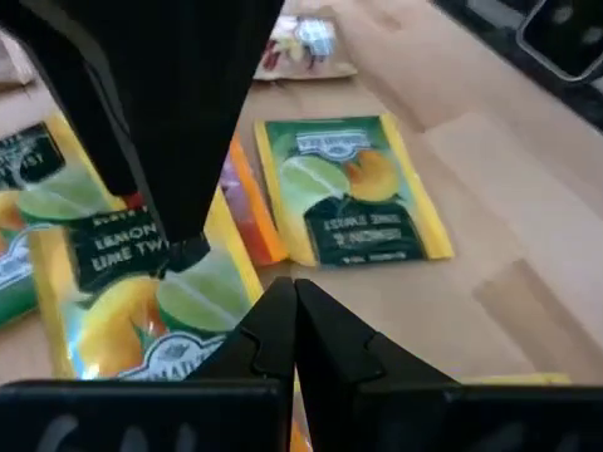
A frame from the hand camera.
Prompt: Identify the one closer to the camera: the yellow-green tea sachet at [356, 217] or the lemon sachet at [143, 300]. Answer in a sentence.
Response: Of the lemon sachet at [143, 300] and the yellow-green tea sachet at [356, 217], the one nearer the lens is the lemon sachet.

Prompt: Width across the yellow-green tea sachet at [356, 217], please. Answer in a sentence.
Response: The real width of the yellow-green tea sachet at [356, 217] is roughly 0.065 m.

